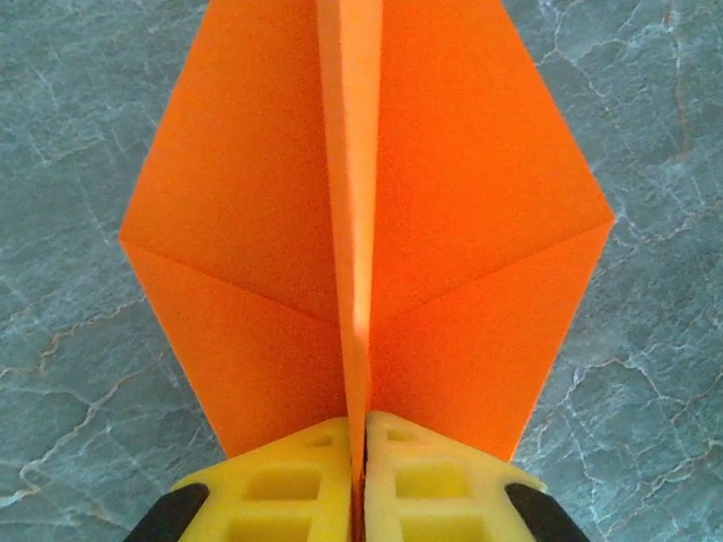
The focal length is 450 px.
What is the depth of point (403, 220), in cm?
9.1
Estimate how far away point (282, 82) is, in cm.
8.6
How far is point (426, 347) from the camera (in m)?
0.094
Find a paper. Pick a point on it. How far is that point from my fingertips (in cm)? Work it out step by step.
Where the fingertips would meet: at (361, 436), depth ≈ 9.4 cm
Paper: at (392, 172), depth ≈ 8.9 cm
Forward = object depth - fingertip depth = 8.9 - 9.4 = -0.5 cm
Right of the fingertips ≈ 0.6 cm
Down from the fingertips ≈ -5.5 cm
Straight-line distance = √(forward² + right² + down²) = √((-0.5)² + 0.6² + (-5.5)²) = 5.6 cm
